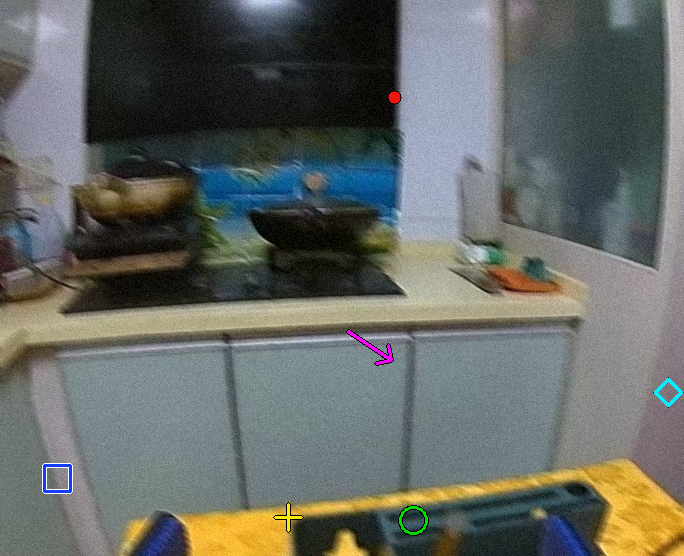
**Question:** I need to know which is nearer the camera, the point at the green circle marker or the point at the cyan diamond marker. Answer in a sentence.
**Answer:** Between the point at the green circle marker and the point at the cyan diamond marker, the one that comes first in depth is the point at the green circle marker.

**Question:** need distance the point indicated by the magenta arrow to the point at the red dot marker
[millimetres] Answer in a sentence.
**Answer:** Measured point to point, the point indicated by the magenta arrow and the point at the red dot marker are 742 mm apart.

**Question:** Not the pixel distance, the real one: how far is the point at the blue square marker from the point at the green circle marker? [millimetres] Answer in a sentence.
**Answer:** In the real scene, the point at the blue square marker and the point at the green circle marker are separated by 1032 mm, point to point.

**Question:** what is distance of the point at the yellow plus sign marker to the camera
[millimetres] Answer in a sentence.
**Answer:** The point at the yellow plus sign marker is at a depth of 519 mm.

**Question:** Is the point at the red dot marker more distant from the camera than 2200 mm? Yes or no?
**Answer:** No

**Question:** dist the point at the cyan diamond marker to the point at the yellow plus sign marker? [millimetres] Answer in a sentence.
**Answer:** The actual distance between the point at the cyan diamond marker and the point at the yellow plus sign marker is close to 751 mm.

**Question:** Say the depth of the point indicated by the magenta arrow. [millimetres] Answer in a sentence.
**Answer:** The camera sees the point indicated by the magenta arrow at a depth of 1028 mm.

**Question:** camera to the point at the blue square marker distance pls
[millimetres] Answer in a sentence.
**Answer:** The point at the blue square marker has a depth from the camera of 982 mm.

